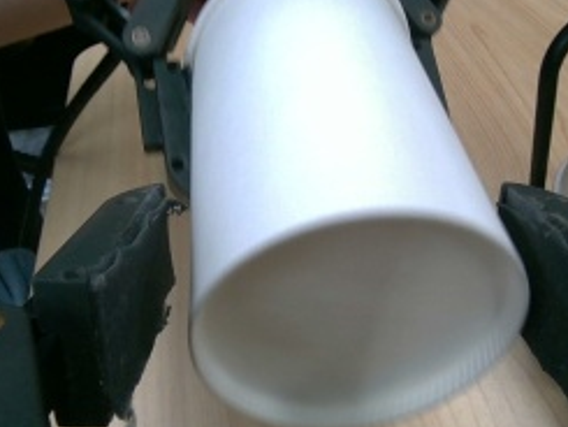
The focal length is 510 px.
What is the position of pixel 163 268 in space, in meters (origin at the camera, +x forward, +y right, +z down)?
(0.109, -0.026, 0.012)

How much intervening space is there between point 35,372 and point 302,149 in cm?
4.7

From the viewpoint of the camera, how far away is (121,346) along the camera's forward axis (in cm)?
9.1

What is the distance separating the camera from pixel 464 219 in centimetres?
5.9

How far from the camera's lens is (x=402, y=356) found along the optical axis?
0.244 feet

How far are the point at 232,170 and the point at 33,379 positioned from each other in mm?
39

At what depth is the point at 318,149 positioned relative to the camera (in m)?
0.063

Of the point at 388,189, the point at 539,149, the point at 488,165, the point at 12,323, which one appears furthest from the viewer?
the point at 488,165

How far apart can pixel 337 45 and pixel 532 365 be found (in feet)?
0.649

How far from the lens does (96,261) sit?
8.4 cm

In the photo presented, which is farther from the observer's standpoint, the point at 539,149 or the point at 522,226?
the point at 539,149

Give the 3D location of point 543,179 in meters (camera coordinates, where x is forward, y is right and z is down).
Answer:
(0.211, 0.110, -0.014)

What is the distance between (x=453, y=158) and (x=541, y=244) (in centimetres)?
4.1

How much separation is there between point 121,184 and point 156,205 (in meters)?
0.270

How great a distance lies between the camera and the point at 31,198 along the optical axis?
44.1cm

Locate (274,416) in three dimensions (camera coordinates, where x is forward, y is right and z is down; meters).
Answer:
(0.080, -0.001, 0.031)

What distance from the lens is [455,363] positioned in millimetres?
75

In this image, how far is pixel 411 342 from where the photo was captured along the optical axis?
73mm

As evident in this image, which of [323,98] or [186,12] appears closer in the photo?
[323,98]

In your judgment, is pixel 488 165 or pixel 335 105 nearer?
pixel 335 105

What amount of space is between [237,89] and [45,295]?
0.044 meters

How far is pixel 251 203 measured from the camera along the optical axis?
0.204 ft

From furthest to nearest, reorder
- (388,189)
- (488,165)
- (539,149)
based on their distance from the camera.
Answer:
(488,165), (539,149), (388,189)
